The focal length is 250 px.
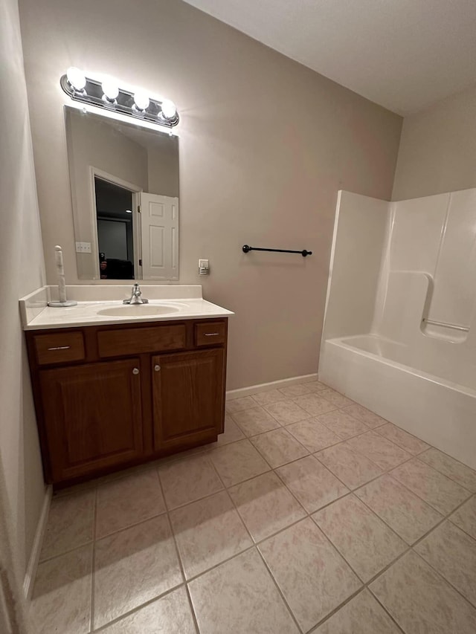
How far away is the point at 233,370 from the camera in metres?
2.02

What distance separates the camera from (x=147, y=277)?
5.19ft

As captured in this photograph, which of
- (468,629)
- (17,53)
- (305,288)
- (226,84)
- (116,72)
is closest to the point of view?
(468,629)

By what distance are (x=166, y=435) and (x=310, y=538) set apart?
773mm

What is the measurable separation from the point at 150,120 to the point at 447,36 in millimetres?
1810

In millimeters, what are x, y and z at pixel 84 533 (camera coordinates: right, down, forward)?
(-613, 863, 1016)

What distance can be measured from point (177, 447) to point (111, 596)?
60cm

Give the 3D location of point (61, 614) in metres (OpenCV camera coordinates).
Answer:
(-0.54, 0.91, 0.78)

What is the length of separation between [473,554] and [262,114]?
2521 mm

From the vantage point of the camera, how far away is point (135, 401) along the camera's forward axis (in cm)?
120

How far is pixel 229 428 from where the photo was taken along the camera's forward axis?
1.70 metres

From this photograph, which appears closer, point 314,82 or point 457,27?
point 457,27

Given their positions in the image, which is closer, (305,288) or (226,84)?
(226,84)

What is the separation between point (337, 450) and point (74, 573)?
1.34 metres

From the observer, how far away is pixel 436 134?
2098 millimetres

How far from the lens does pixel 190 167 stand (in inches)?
61.6

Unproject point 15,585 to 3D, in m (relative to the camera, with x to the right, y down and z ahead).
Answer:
(-0.56, 0.68, 0.65)

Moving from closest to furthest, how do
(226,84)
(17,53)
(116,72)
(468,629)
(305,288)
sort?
(468,629) → (17,53) → (116,72) → (226,84) → (305,288)

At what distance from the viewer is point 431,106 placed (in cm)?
210

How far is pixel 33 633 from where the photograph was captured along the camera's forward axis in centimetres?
74

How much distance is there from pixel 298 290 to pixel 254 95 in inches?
54.4

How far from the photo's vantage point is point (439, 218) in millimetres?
2090

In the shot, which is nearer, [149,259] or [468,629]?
[468,629]
